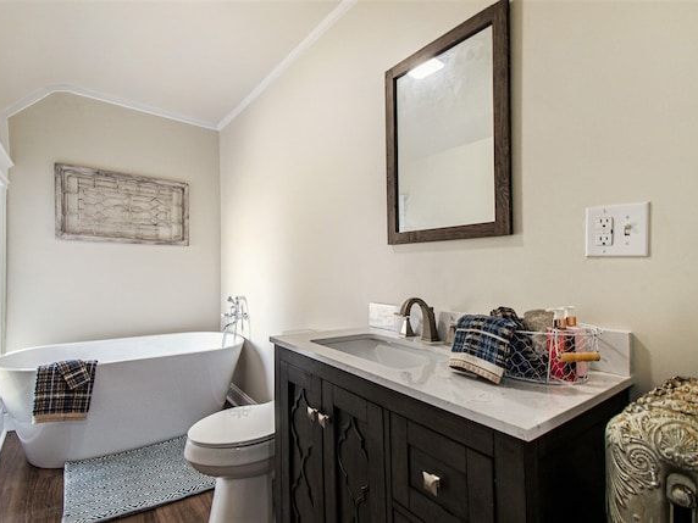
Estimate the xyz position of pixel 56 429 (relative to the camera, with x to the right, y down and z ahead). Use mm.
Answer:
(-1709, 983, 2110)

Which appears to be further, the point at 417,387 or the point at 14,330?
the point at 14,330

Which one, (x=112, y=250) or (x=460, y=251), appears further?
(x=112, y=250)

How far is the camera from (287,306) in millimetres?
2467

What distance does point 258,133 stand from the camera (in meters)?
2.87

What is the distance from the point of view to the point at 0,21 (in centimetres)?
174

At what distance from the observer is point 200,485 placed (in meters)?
2.02

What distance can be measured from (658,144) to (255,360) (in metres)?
2.67

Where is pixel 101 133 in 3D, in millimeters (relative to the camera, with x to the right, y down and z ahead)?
(-2077, -1076, 3042)

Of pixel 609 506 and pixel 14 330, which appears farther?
pixel 14 330

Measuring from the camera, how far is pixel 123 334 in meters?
3.12

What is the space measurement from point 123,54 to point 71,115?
968 millimetres

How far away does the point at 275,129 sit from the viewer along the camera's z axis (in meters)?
2.63

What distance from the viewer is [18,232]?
2.70 m

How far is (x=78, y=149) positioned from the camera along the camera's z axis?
2949 millimetres

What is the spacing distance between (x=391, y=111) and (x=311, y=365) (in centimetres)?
113

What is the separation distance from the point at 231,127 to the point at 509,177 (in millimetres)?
2851

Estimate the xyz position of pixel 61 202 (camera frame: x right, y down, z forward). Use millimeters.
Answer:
(-2275, -464, 2857)

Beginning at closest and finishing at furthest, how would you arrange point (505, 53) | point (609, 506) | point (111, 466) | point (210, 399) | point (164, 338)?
1. point (609, 506)
2. point (505, 53)
3. point (111, 466)
4. point (210, 399)
5. point (164, 338)

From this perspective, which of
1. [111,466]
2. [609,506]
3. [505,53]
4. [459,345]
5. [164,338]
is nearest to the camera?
[609,506]

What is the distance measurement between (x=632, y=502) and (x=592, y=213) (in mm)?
703

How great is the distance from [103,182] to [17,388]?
5.67 ft

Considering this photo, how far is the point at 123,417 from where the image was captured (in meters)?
2.31
